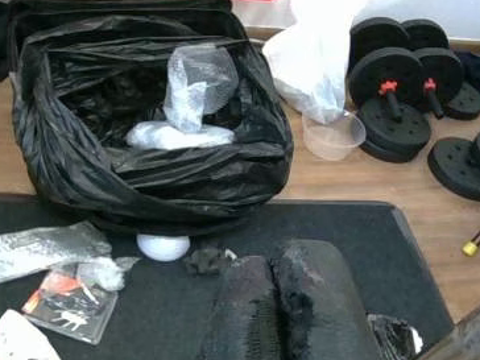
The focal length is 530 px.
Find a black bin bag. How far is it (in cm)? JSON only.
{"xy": [90, 77], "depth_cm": 91.4}
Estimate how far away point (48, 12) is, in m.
0.923
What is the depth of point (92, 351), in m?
0.798
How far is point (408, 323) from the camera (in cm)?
86.9
